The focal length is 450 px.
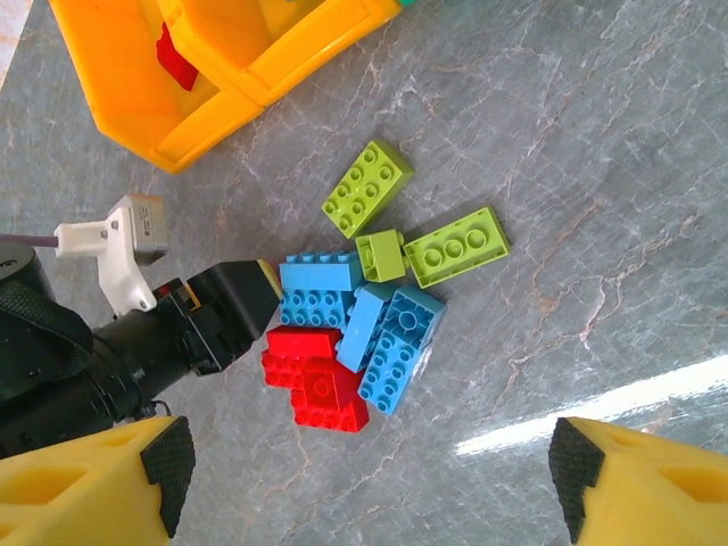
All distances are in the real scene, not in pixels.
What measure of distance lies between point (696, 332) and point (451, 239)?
0.14 meters

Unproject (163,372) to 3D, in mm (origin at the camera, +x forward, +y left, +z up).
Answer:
(279, 130, -65)

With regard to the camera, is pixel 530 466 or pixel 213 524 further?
pixel 213 524

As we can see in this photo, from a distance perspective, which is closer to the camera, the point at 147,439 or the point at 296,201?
the point at 147,439

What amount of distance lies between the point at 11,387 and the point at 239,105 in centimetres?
21.7

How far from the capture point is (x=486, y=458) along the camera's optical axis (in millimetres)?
319

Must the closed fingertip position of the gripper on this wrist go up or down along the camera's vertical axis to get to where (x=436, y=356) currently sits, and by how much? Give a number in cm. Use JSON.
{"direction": "down", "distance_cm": 2.8}

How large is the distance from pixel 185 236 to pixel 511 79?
329 millimetres

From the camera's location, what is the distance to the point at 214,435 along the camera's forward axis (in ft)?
1.59

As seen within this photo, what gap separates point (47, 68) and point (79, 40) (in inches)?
8.78

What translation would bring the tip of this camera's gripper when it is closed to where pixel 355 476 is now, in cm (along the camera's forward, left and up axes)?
(29.6, 1.2, -14.7)

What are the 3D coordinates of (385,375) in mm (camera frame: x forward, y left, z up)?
(325, -12, -78)

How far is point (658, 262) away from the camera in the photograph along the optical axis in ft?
0.79

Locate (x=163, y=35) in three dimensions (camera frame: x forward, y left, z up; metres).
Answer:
(0.360, 0.168, 0.191)

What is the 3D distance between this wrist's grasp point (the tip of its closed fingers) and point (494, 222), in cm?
19.9

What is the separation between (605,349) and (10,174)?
73.9 cm

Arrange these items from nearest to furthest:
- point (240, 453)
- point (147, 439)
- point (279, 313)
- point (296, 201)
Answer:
point (147, 439) → point (296, 201) → point (279, 313) → point (240, 453)

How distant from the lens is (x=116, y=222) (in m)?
0.29

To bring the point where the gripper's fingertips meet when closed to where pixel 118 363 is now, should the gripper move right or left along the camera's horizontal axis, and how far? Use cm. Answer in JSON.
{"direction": "left", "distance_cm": 14.6}

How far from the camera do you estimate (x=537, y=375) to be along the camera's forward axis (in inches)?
11.31

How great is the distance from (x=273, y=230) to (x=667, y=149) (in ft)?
0.92

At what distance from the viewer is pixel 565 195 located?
256 mm

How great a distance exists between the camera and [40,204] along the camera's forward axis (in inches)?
22.71

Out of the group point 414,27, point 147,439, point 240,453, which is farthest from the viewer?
point 240,453

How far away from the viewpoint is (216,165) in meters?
0.40

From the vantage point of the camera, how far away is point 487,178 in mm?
277
